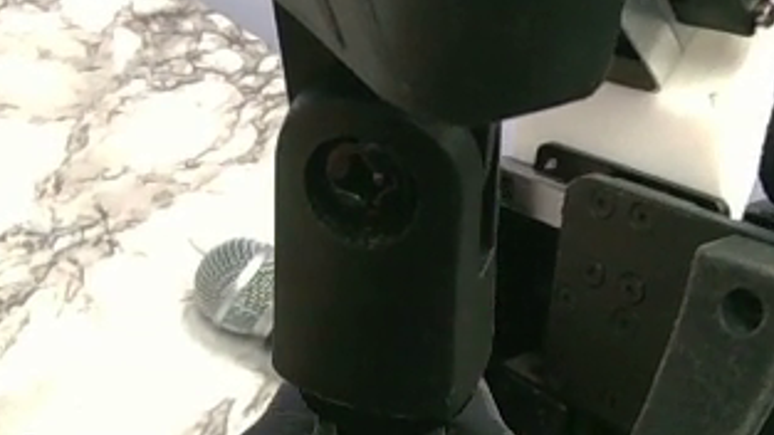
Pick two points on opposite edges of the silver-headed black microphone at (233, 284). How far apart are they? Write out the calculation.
True size ≈ 4.8 cm
Edges: (233, 240), (233, 332)
Apparent size = 332 - 240 = 92 px
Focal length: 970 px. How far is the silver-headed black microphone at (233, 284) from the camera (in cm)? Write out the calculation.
Distance from the camera = focal length · true size / apparent size = 970 · 4.8 / 92 = 50.6 cm
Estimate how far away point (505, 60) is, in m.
0.07
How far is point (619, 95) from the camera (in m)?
0.20
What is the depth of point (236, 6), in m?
0.73
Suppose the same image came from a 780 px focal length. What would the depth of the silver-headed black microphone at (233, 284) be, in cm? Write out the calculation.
Distance from the camera = focal length · true size / apparent size = 780 · 4.8 / 92 = 40.7 cm
